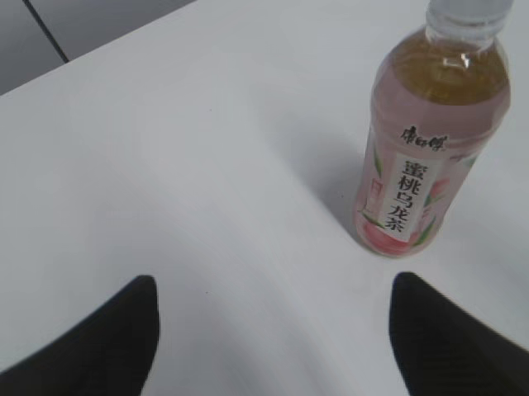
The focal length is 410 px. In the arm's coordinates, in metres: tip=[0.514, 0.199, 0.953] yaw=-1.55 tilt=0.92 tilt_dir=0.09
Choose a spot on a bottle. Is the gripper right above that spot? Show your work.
Bottle: at (430, 157)
Spot straight below the gripper: (291, 377)
Gap right in the image ~ 0.073 m
Gap up in the image ~ 0.084 m
Image right, in the arm's axes = (cos(yaw), sin(yaw)) = (cos(-1.55), sin(-1.55)) = (0.021, -1.000)
Image up, in the arm's axes = (-sin(yaw), cos(yaw)) = (1.000, 0.021)
Move = gap right * image right + gap up * image up = 0.073 * (0.021, -1.000) + 0.084 * (1.000, 0.021) = (0.086, -0.071) m
Target = tip + move = (0.514, 0.199) + (0.086, -0.071) = (0.600, 0.128) m
Length of the move = sqrt(0.086**2 + (-0.071)**2) = 0.112 m
Lined up (within 0.02 m)? 0.112 >= 0.02, so no
